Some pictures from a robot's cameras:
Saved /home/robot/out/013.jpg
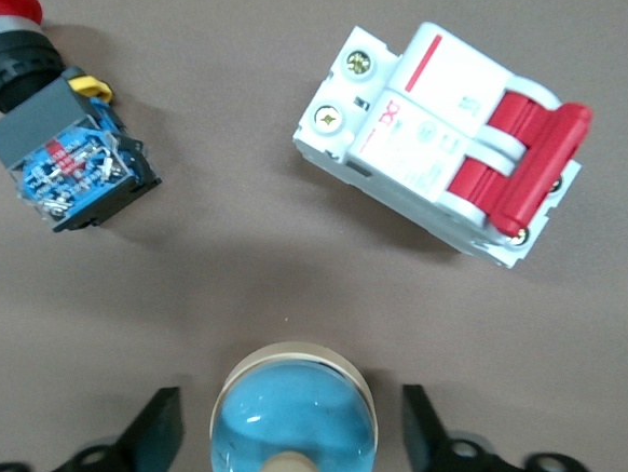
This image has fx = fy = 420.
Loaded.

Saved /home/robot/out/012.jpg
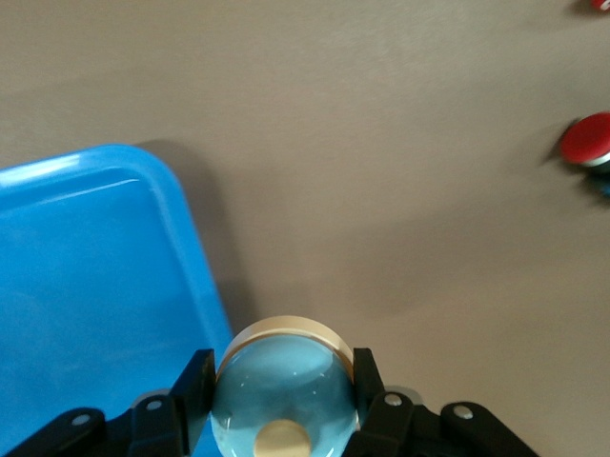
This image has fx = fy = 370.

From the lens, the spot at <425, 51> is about 9.6 inches away.
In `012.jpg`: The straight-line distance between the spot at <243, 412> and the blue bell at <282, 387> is 0.7 inches.
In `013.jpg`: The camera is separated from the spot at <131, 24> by 6.2 inches.
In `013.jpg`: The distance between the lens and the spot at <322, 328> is 6.5 inches.
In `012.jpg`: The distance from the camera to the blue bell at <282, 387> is 5.2 inches.
